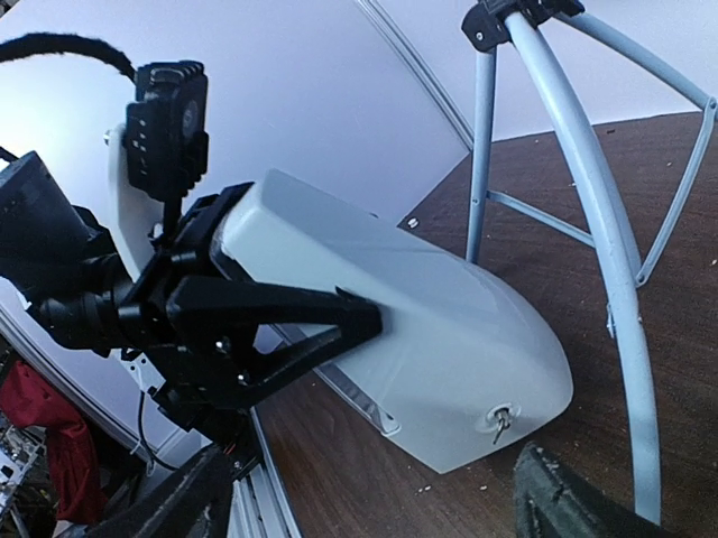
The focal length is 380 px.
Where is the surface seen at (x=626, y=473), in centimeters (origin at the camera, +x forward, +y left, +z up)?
(17.8, -16.7, -13.2)

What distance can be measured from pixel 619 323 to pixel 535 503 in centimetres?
9.3

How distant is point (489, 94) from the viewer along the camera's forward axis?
0.738 feet

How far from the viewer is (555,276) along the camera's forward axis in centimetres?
36.3

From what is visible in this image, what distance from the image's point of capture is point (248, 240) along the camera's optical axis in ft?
0.454

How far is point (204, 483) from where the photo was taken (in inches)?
3.10

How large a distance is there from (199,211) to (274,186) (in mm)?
60

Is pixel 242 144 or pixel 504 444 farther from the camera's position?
pixel 242 144

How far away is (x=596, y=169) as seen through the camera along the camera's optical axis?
0.450 ft

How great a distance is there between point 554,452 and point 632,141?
43.9 centimetres

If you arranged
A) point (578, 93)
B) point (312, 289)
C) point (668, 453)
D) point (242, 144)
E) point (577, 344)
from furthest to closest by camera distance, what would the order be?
point (242, 144)
point (578, 93)
point (577, 344)
point (668, 453)
point (312, 289)

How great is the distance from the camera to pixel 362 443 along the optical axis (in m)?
0.363

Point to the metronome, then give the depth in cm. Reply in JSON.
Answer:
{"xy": [449, 337], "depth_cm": 16.0}

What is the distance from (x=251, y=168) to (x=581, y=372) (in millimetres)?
637

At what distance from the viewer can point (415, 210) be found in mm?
761

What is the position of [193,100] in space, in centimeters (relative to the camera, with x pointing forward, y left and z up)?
(12.8, 6.7, 6.5)

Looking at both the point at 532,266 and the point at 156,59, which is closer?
the point at 532,266

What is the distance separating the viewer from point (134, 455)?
0.623 m
